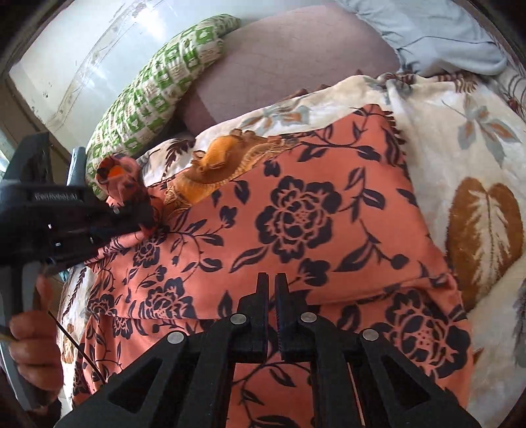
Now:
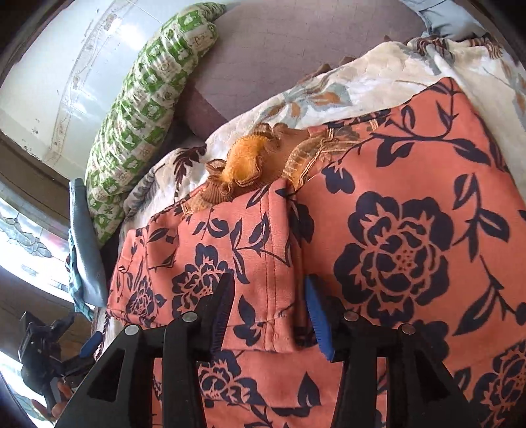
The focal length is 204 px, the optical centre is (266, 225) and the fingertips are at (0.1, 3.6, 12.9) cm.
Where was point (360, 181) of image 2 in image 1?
[284, 170]
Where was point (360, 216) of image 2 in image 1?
[278, 190]
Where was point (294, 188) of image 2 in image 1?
[244, 172]
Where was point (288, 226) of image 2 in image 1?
[233, 194]
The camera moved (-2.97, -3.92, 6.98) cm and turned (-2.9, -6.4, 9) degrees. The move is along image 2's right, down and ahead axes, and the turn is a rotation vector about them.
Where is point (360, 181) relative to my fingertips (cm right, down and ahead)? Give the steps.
In image 1: (284, 170)
Lens distortion: too large to triangulate
Depth by eye ≈ 11.4 cm
Right of the camera ≈ 5.8 cm
Down from the camera ≈ -2.7 cm
Offset = (right, down, depth) − fingertips = (5.8, -2.7, 11.4) − (0.1, 3.6, 12.9) = (5.7, -6.3, -1.5) cm
Between the fingers? no
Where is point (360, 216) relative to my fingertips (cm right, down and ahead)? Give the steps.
In image 1: (278, 190)
Lens distortion: too large to triangulate
Depth by eye ≈ 11.0 cm
Right of the camera ≈ 5.5 cm
Down from the camera ≈ -0.5 cm
Offset = (right, down, depth) − fingertips = (5.5, -0.5, 11.0) − (0.1, 3.6, 12.9) = (5.4, -4.1, -1.9) cm
Between the fingers? no
